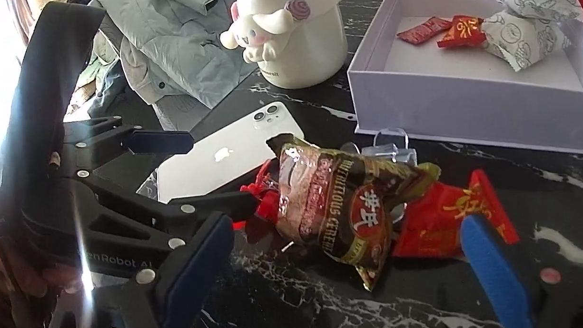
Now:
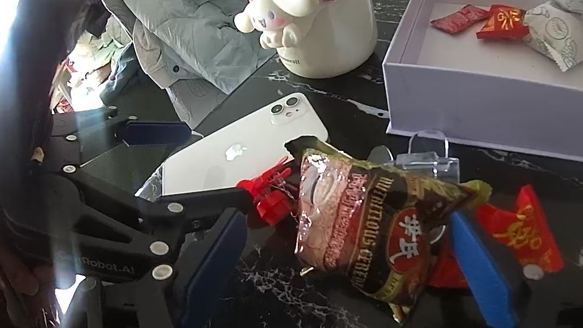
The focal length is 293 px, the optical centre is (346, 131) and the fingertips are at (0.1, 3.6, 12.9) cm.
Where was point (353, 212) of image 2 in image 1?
[321, 189]
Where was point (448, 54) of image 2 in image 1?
[411, 62]
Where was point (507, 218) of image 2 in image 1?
[454, 193]
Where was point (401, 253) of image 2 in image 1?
[363, 222]
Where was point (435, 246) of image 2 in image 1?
[398, 224]
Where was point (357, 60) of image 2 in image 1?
[329, 71]
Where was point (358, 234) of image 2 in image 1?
[326, 206]
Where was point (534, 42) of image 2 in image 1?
[490, 47]
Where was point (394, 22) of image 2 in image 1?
[362, 36]
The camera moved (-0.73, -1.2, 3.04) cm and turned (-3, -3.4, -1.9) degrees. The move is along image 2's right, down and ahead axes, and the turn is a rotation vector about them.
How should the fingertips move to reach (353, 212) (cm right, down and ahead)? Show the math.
In image 1: (321, 189)
Lens distortion: small
Without the rotation = (321, 189) rotated by (3, 3.4, 1.9) degrees = (337, 172)
Parallax in y = 172 - 212 = -40 px
Pixels from centre = 172 - 131 = 41 px
Depth = (focal length · move down - pixels from centre · move ahead) / parallax = (293 · (-1.2) - 41 · 3.04) / (-40) = (-351.6 - 124.64) / (-40) = -476.24 / (-40) = 11.9 cm
Right of the camera = (x - centre x) · depth / focal length = (353 - 346) · 11.9 / 293 = 0.3 cm
Down from the camera = (y - centre y) · depth / focal length = (212 - 131) · 11.9 / 293 = 3.3 cm
Offset = (right, down, depth) - fingertips = (0.3, 3.3, 11.9) - (0.1, 3.6, 12.9) = (0.2, -0.3, -1.0) cm
Would the fingertips close on that exact spot? yes
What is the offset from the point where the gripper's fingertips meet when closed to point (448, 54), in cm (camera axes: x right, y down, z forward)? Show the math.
In image 1: (411, 62)
Lens distortion: too large to triangulate
Depth by eye ≈ 25.5 cm
Right of the camera ≈ 9.5 cm
Down from the camera ≈ -7.1 cm
Offset = (right, down, depth) - fingertips = (9.5, -7.1, 25.5) - (0.1, 3.6, 12.9) = (9.4, -10.7, 12.6) cm
Would the fingertips close on that exact spot? no
